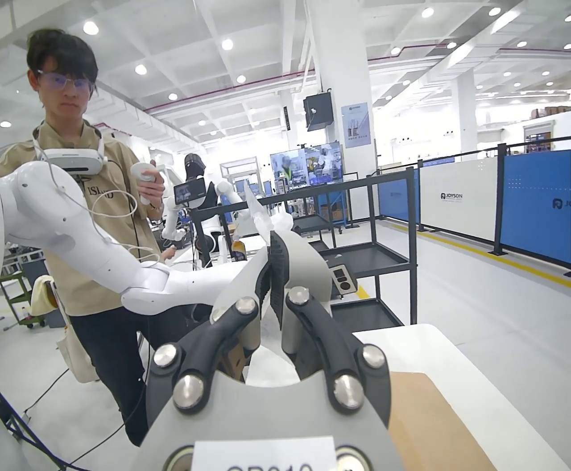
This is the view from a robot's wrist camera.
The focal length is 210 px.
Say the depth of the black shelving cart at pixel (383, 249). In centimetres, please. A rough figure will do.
98 cm.
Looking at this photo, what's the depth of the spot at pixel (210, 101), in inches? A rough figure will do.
190 in.
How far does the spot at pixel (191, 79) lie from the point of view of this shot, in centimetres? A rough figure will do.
419 cm.
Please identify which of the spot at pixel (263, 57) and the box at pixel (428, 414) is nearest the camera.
The box at pixel (428, 414).
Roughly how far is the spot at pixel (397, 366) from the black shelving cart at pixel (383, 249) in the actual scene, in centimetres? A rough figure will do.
52 cm.
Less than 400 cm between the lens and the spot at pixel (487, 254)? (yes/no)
Yes.
